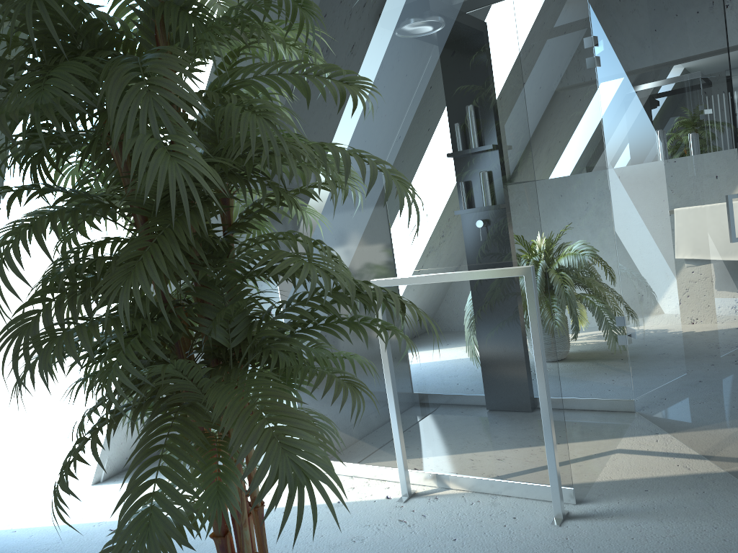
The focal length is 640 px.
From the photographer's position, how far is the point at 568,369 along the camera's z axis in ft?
10.5

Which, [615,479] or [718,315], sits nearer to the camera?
[718,315]

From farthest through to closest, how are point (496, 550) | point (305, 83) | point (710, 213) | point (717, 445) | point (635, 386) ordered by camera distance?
point (635, 386)
point (717, 445)
point (710, 213)
point (496, 550)
point (305, 83)

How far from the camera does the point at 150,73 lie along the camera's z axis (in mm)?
1273

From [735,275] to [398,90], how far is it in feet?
4.32

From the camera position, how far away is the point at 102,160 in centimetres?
134

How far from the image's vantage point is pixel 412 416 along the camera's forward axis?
2.56 m

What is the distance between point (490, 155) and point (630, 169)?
0.86m

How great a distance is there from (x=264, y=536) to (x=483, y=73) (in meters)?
1.61

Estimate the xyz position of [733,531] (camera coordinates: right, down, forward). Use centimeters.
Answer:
(110, 77, 192)

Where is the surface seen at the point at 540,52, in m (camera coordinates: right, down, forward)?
(0.82, -1.07, 3.06)

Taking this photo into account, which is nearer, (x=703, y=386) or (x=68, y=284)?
(x=68, y=284)

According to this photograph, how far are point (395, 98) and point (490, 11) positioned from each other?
1.48 ft

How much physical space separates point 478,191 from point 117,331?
4.80 ft

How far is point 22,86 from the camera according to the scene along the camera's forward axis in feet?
3.54

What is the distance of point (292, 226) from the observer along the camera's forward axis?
108 inches

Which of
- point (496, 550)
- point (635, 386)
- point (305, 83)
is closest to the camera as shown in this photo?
point (305, 83)

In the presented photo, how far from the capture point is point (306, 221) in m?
1.87

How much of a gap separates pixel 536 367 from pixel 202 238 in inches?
48.9

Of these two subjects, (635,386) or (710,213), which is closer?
(710,213)

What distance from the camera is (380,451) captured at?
105 inches

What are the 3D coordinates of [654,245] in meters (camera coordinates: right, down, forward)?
(1.17, -0.13, 2.61)

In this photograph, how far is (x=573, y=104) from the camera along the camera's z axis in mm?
3009
